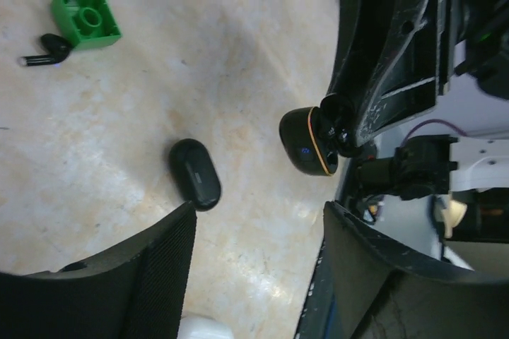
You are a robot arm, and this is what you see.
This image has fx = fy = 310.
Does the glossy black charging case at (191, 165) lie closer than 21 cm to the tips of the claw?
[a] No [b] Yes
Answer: [b]
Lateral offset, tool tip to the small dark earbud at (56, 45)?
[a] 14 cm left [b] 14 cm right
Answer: [a]
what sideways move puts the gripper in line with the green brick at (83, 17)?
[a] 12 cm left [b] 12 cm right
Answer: [a]
